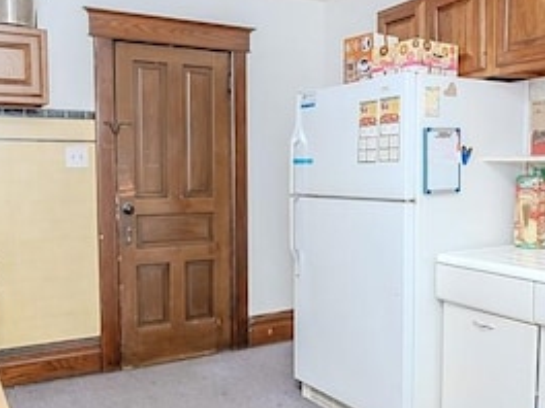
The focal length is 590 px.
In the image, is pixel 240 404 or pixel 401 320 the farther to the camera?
pixel 240 404

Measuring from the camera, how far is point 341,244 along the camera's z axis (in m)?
2.94

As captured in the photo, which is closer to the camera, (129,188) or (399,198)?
(399,198)

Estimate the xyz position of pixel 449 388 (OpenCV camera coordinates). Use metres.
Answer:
(0.78, 0.82, 2.66)

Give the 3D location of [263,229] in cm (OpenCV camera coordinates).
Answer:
(-7, 19, 433)

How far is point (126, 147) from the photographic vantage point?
3.76 m

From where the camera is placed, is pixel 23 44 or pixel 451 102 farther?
pixel 23 44

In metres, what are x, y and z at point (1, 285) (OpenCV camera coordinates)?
(-1.61, 0.48, 3.46)

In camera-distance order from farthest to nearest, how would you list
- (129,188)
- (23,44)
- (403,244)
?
1. (129,188)
2. (23,44)
3. (403,244)

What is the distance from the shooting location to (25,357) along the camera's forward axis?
351cm

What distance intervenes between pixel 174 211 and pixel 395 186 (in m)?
1.78

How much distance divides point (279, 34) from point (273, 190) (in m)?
1.14

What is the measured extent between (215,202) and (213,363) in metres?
1.08

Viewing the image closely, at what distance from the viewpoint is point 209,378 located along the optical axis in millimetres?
3617

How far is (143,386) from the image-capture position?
3488 mm

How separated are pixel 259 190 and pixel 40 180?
59.1 inches

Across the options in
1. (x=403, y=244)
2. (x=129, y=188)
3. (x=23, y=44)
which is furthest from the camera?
(x=129, y=188)

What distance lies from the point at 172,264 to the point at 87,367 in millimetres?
837

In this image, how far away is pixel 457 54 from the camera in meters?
2.87

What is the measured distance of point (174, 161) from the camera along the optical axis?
3916 millimetres

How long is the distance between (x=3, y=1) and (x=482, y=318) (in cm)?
288

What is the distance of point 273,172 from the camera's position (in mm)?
4330

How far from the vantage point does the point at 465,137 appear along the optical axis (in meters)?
2.72
